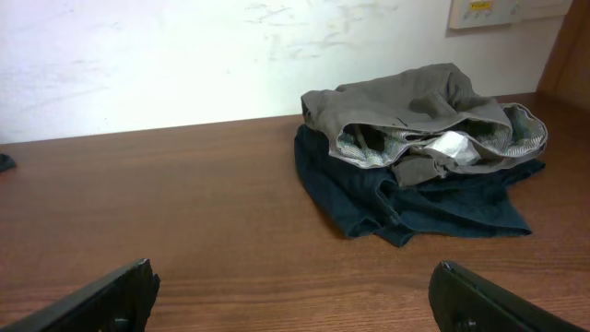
[request] Which is further off, the shorts at (x=415, y=105) or the navy garment at (x=415, y=207)? Tell me briefly.
[reply] The shorts.
[request] How far back from the lens is the spot at (x=289, y=318) (inches)? Roughly is fine. Tell me briefly.
[reply] Depth: 10 inches.
[request] Guess how far the spot at (x=571, y=84) is from the lens. In inches, please. Roughly is fine. Tell me briefly.
[reply] Close to 22 inches.
[request] Is the spot at (x=359, y=113) nearer to the camera than the spot at (x=204, y=121), or the other way round? Tell me briefly.
[reply] The spot at (x=359, y=113) is closer to the camera.
[request] Work out which of the spot at (x=300, y=52) and the spot at (x=380, y=147) is closer to the camera. Tell me briefly.
[reply] The spot at (x=380, y=147) is closer.
[request] How far is it from the shorts at (x=415, y=105) over to the navy garment at (x=415, y=207) (inches)? Roughly is fine. Tell me briefly.
[reply] Just about 6 inches.
[request] What's the as-the-crow-flies distance from the spot at (x=571, y=84) to the spot at (x=71, y=181) (inches)? Roughly is fine. Tell me briefly.
[reply] Best guess: 36 inches.
